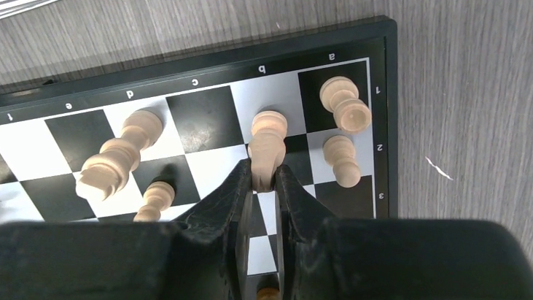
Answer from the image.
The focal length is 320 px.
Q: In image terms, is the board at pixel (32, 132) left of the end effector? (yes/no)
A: yes
